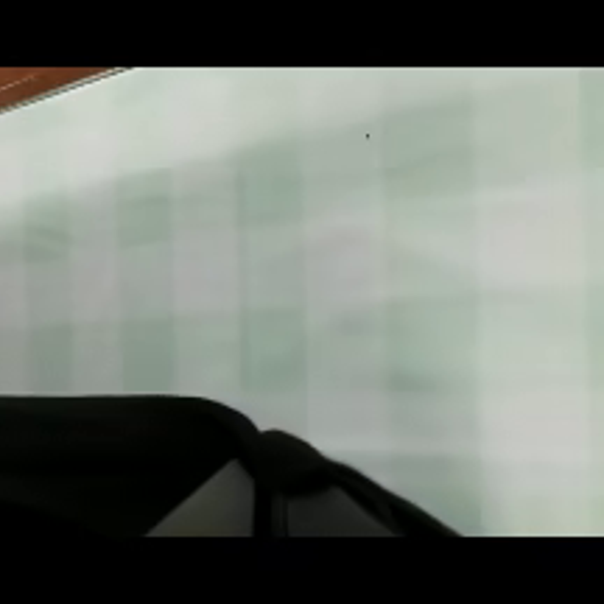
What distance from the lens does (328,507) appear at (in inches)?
5.62

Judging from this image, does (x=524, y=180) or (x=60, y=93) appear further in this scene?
(x=60, y=93)

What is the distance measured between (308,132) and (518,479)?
0.614ft

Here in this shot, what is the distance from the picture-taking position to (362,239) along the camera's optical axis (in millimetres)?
307

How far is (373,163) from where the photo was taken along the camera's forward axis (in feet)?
1.00

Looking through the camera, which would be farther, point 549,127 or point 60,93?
point 60,93

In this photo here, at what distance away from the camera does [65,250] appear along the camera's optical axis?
397 mm

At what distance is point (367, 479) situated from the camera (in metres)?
0.30

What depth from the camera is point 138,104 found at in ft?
1.23

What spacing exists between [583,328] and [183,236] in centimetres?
20.6

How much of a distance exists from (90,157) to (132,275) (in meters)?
0.08

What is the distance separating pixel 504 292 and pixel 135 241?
0.21m

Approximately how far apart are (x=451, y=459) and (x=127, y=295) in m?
0.20

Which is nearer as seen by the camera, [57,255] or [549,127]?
[549,127]

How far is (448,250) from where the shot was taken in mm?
288

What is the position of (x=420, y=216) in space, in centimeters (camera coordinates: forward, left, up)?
(29.4, -5.3, 3.8)

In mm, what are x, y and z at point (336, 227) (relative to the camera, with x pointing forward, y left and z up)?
(313, -17, 36)

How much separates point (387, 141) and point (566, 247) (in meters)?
0.09

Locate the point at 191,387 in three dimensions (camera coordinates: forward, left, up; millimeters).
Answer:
(349, 61, -47)

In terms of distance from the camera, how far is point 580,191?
0.27 metres

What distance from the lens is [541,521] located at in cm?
26.3
